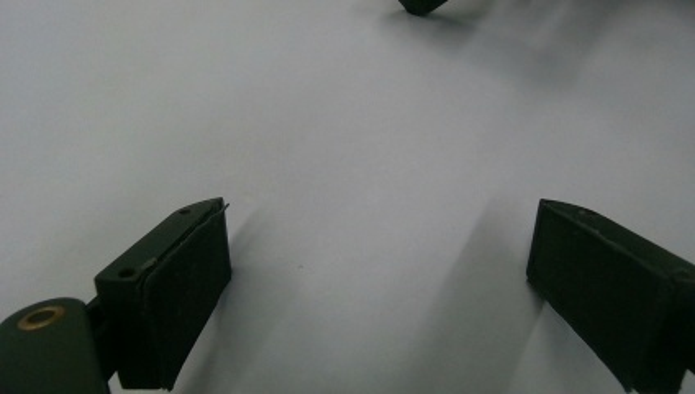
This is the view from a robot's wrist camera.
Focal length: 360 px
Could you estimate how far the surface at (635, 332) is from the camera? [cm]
6.2
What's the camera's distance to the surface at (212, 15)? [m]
0.146
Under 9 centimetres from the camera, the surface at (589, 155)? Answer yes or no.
no
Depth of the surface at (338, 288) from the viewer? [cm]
9.8
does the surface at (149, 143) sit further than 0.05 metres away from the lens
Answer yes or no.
yes
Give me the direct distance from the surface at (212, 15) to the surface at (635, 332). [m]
0.168
